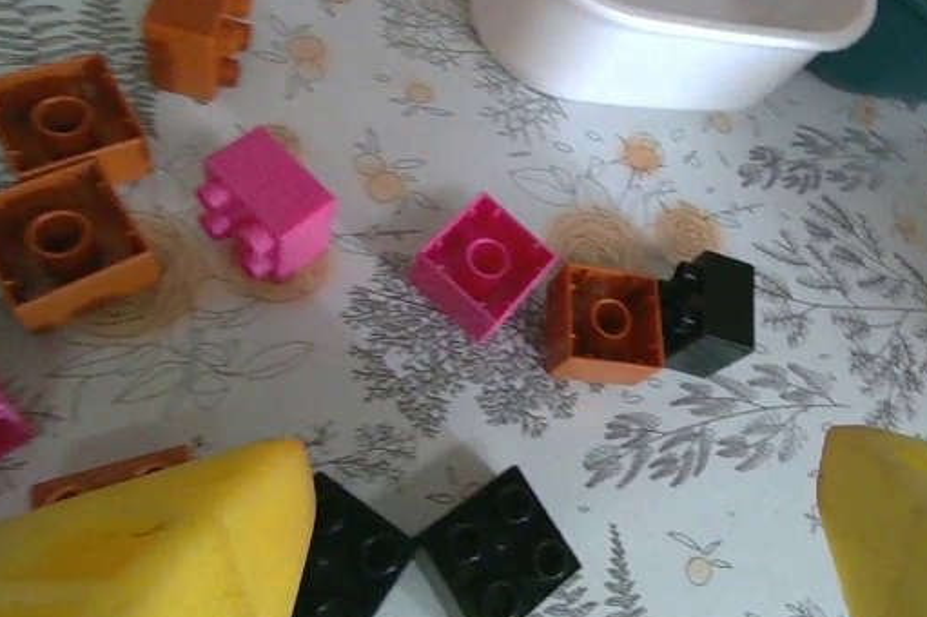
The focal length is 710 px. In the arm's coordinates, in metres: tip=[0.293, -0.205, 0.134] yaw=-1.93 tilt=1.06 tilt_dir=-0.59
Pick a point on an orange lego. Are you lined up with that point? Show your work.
Orange lego: at (604, 322)
Spot straight below the gripper: (416, 554)
Gap right in the picture ≈ 0.055 m
Gap up in the picture ≈ 0.070 m
Picture right, in the arm's axes = (cos(yaw), sin(yaw)) = (cos(-1.93), sin(-1.93)) = (-0.352, -0.936)
Picture up, in the arm's axes = (-sin(yaw), cos(yaw)) = (0.936, -0.352)
Move = gap right × picture right + gap up × picture up = 0.055 × (-0.352, -0.936) + 0.070 × (0.936, -0.352) = (0.046, -0.076) m
Target = tip + move = (0.293, -0.205) + (0.046, -0.076) = (0.339, -0.281) m
Length of the move = √(0.046² + (-0.076)²) = 0.089 m
Lined up (within 0.02 m)? 0.089 ≥ 0.02, so no
